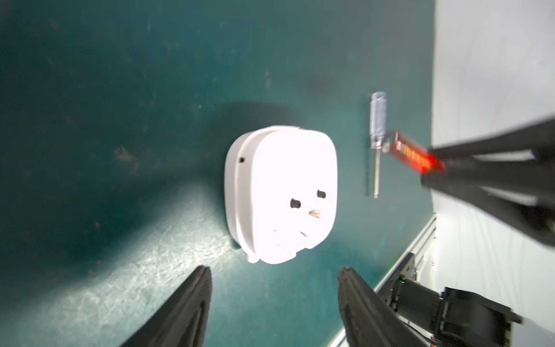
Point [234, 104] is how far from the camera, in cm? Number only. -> 14.6
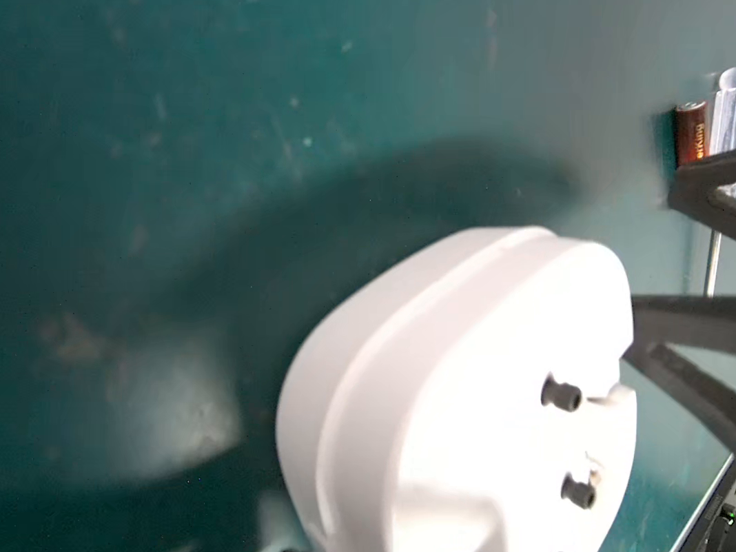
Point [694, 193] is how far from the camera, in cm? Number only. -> 17.4
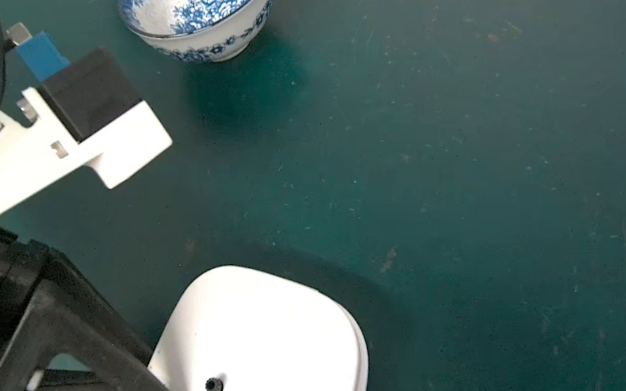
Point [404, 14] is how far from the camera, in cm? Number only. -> 32.6
